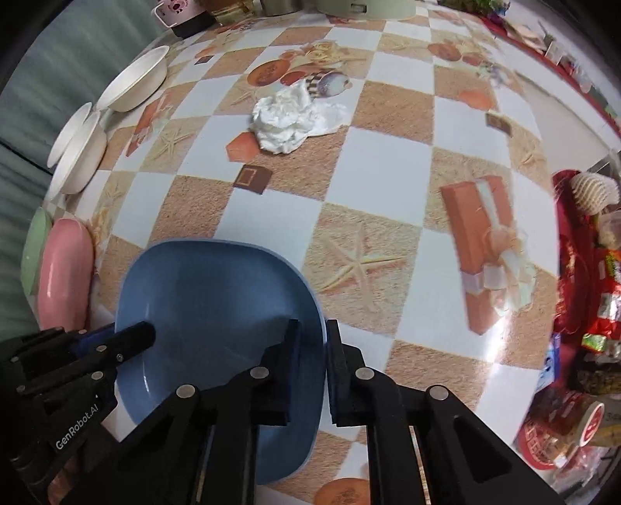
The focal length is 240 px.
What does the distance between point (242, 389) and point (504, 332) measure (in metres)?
0.143

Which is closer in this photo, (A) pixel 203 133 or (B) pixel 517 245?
(B) pixel 517 245

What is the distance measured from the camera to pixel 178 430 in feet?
0.156

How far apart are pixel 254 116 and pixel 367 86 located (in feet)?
0.326

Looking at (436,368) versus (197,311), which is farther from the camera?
(197,311)

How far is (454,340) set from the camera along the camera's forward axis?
0.374 feet

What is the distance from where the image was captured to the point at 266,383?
72 millimetres

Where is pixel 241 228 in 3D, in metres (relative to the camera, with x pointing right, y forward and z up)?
(-0.045, 0.146, 0.023)

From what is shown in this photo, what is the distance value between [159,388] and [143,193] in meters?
0.162

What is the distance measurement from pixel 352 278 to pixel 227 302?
0.072m

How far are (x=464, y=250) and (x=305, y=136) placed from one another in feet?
0.413

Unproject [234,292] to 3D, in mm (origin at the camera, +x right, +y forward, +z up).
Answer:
(-44, 129, -15)

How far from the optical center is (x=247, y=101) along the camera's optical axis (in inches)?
6.71

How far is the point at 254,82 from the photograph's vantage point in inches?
6.92

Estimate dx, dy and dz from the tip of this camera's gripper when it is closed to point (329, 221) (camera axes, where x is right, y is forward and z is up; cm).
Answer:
(0.9, 0.9, 6.2)

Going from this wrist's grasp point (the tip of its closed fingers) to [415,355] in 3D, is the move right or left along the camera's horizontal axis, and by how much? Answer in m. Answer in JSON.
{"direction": "right", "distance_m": 0.055}

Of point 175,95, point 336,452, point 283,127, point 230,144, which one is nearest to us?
point 336,452

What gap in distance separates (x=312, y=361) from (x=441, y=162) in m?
0.148

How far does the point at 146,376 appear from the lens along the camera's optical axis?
12.5cm

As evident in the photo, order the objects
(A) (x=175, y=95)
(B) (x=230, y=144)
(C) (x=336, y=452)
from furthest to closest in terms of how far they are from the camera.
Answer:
(A) (x=175, y=95) > (B) (x=230, y=144) > (C) (x=336, y=452)

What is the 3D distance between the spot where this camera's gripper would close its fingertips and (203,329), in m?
0.068

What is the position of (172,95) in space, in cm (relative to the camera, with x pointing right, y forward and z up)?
(-16.9, 19.7, 20.5)

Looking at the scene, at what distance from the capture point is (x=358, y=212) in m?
0.137

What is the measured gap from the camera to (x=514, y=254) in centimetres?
11.2

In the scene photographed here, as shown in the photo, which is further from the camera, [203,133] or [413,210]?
[203,133]

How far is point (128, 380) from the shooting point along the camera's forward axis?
11.3 centimetres

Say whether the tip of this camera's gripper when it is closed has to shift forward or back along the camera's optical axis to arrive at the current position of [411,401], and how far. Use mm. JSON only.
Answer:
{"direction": "back", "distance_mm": 62}
